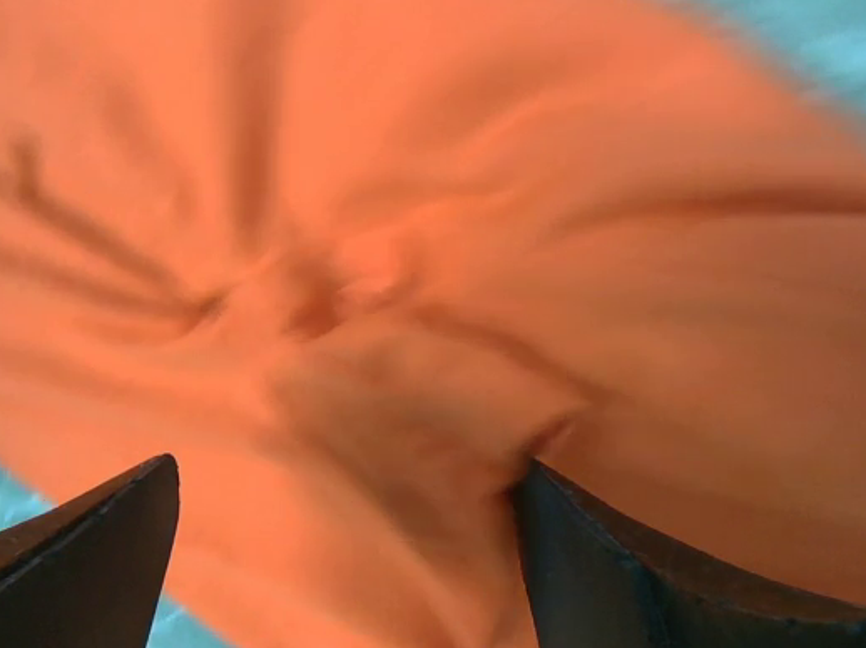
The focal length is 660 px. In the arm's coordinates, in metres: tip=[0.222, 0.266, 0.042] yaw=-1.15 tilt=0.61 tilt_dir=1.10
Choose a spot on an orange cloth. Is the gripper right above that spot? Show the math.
Orange cloth: at (350, 251)
Spot straight below the gripper: (390, 421)
Gap right in the image ~ -0.011 m
Gap up in the image ~ 0.043 m
Image right, in the arm's axes = (cos(yaw), sin(yaw)) = (cos(-1.15), sin(-1.15)) = (0.408, -0.913)
Image up, in the arm's axes = (-sin(yaw), cos(yaw)) = (0.913, 0.408)
Move = gap right * image right + gap up * image up = -0.011 * (0.408, -0.913) + 0.043 * (0.913, 0.408) = (0.035, 0.028) m
Goal = tip + move = (0.222, 0.266) + (0.035, 0.028) = (0.257, 0.294) m
Distance to move = sqrt(0.035**2 + 0.028**2) = 0.045 m
Lined up (within 0.02 m)? 0.045 >= 0.02, so no
